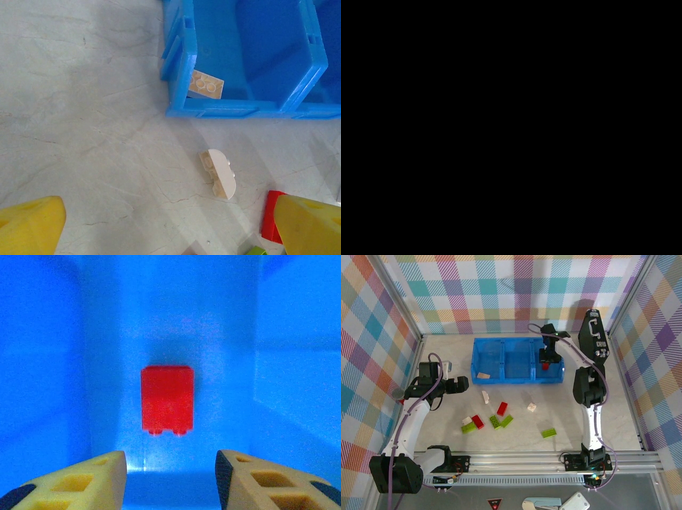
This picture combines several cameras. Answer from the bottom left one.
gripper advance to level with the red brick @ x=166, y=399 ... 4.5 centimetres
